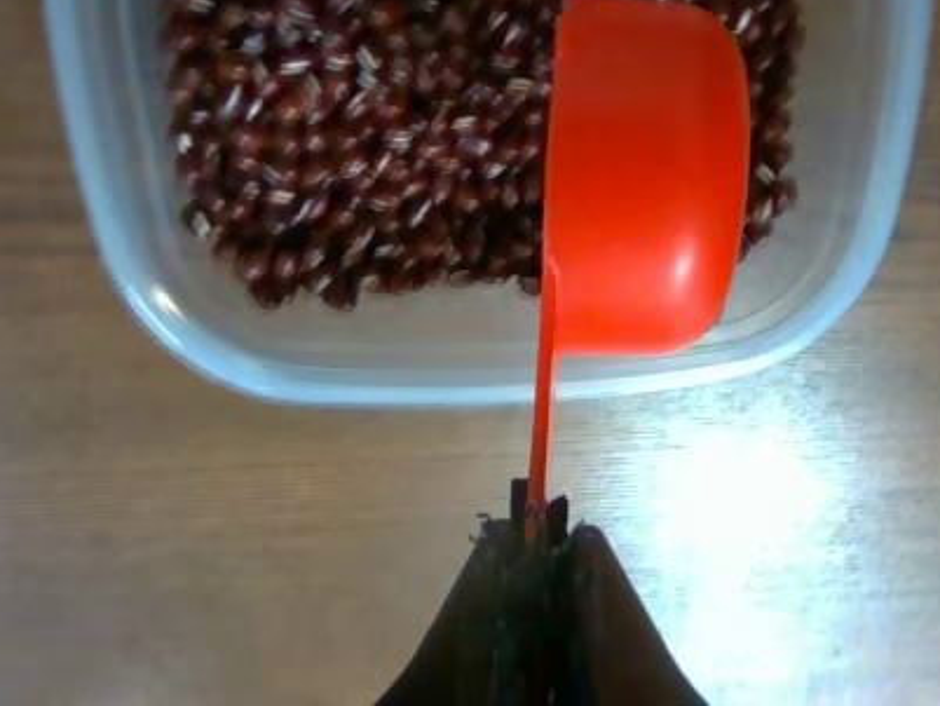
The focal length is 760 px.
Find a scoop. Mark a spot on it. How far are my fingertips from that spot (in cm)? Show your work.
Where the fingertips would meet: at (554, 562), depth: about 9.5 cm
Scoop: at (648, 120), depth: about 9.9 cm
Ahead = object depth - fingertip depth = 9.9 - 9.5 = 0.4 cm
Right of the fingertips: about 1.2 cm
Down from the fingertips: about -5.6 cm
Total distance = sqrt(ahead^2 + right^2 + down^2) = sqrt(0.4^2 + 1.2^2 + (-5.6)^2) = 5.7 cm
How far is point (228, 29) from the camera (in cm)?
14.9
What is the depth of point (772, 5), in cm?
17.3
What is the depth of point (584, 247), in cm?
10.0
